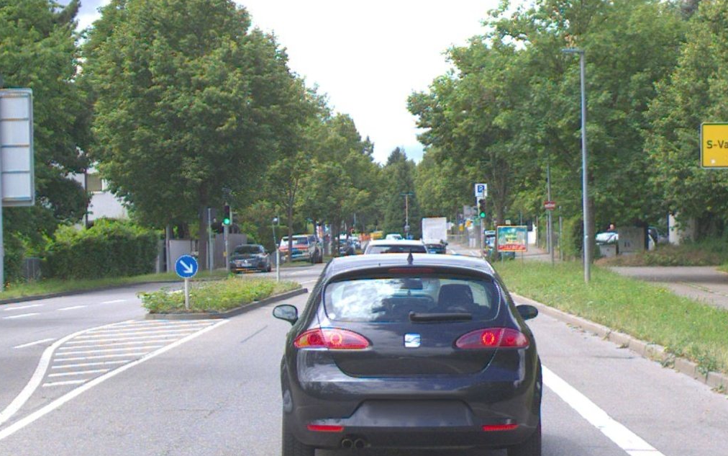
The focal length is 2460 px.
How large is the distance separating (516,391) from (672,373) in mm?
12536

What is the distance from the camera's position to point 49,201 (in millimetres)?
74983

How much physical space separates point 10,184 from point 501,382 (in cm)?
6084

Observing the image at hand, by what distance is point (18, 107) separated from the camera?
7467cm

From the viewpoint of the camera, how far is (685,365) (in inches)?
1139

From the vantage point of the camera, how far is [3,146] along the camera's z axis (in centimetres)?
7493

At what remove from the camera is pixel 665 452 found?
59.3 feet

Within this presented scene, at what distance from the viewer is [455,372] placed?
601 inches

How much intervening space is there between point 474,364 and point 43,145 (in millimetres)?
60519

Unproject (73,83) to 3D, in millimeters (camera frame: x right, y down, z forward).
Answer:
(-9226, -4545, 78584)

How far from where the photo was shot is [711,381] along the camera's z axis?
26.4 m

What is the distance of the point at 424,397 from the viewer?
1526cm

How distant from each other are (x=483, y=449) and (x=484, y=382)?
0.44m

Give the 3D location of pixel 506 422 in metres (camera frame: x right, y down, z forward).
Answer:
(0.88, 1.19, 15.22)

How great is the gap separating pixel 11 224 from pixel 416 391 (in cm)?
6502

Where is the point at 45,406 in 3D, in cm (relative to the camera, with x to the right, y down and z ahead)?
(-288, 160, 2230)

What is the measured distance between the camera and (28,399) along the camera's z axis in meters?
23.3
